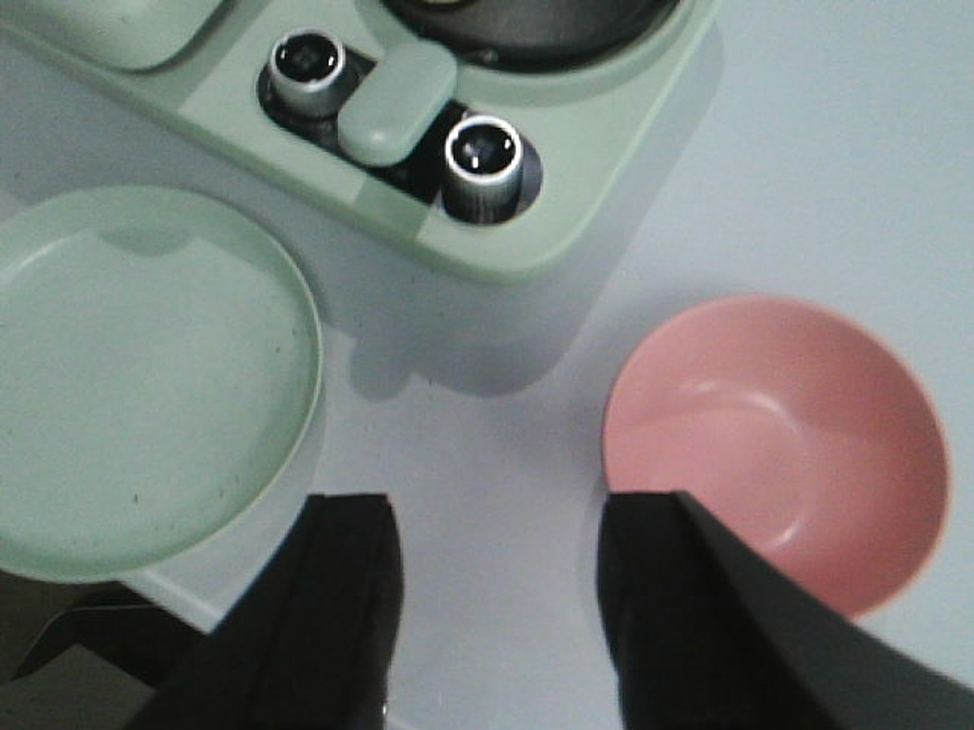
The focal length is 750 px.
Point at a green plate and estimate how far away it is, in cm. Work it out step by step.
Position in the image: (160, 330)
Edge pixels: (160, 189), (160, 558)
Apparent size = 558 - 189 = 369 px
True size ≈ 17.2 cm
Depth = focal length * true size / apparent size = 750 * 17.2 / 369 = 35.0 cm
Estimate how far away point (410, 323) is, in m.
0.367
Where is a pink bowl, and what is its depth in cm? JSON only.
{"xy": [758, 403], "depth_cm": 34.7}
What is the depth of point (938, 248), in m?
0.386
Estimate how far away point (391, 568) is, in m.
0.105
